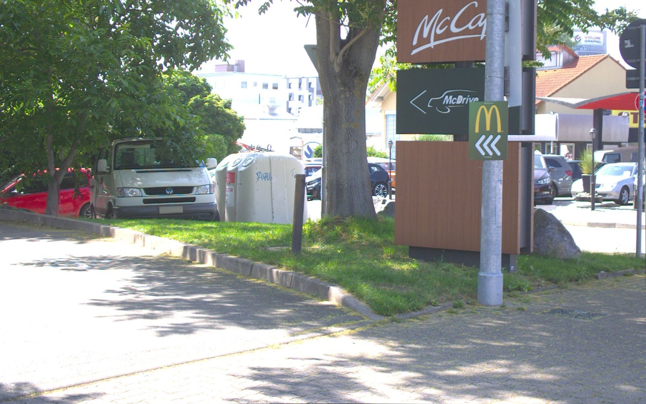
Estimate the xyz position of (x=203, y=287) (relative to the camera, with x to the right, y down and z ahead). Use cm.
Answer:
(-109, 83, 1075)

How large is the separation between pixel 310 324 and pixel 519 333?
1.58 metres

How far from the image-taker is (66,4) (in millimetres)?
23429

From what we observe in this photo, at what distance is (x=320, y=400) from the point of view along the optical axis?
250 inches

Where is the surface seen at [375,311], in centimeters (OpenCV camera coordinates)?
(43, 90, 919)

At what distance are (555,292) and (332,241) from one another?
9.90 feet

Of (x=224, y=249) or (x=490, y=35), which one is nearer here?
(x=490, y=35)

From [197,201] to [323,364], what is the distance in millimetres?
12676

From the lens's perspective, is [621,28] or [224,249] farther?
[621,28]

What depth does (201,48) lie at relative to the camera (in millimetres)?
21666

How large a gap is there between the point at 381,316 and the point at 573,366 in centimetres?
187

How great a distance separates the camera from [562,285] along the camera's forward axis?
11.4 metres

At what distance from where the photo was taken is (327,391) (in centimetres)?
658

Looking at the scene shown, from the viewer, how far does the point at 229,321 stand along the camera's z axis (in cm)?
876

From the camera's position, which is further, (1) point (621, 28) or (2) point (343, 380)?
(1) point (621, 28)

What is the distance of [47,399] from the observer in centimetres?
624

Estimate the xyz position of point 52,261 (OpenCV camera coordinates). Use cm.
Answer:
(-300, 71, 1291)

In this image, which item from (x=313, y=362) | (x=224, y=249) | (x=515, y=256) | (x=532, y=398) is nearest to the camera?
(x=532, y=398)

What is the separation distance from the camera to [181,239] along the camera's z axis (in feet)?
46.0

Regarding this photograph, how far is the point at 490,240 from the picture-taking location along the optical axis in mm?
11394

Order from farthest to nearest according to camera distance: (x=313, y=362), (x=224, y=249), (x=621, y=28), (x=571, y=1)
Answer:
(x=621, y=28)
(x=571, y=1)
(x=224, y=249)
(x=313, y=362)

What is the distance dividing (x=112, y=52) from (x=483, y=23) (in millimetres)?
9426

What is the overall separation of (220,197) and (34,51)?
4032 mm
